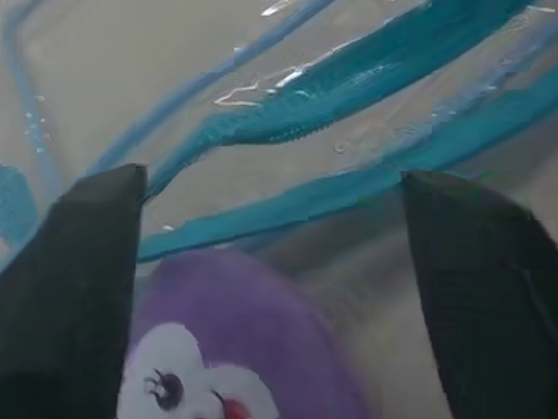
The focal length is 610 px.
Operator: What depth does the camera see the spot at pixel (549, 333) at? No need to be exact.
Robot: 7 centimeters
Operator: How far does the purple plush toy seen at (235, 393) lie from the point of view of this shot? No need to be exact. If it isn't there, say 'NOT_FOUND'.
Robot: 12 centimeters
